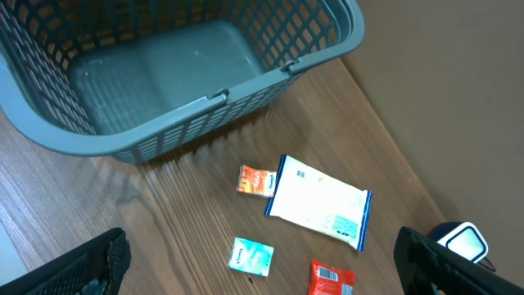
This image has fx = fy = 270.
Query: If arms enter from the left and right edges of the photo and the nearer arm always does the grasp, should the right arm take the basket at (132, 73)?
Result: no
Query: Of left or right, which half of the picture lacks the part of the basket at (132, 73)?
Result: right
